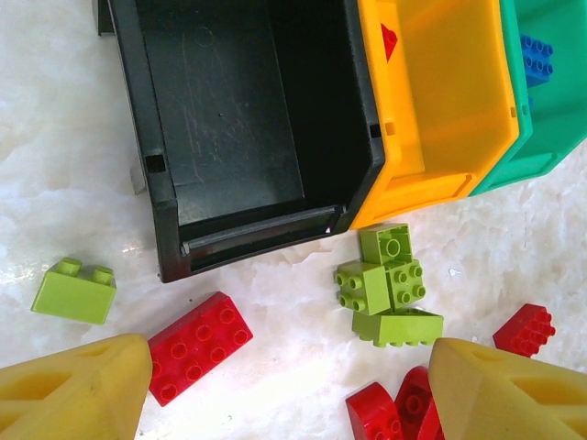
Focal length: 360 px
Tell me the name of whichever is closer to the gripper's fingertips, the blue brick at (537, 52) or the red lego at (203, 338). the red lego
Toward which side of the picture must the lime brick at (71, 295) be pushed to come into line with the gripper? right
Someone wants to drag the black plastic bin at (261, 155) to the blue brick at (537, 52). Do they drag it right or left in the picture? right
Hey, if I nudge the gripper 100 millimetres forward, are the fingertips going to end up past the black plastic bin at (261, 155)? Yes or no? no
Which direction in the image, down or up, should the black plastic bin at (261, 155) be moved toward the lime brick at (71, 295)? down
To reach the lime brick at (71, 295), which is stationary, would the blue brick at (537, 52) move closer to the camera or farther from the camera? closer
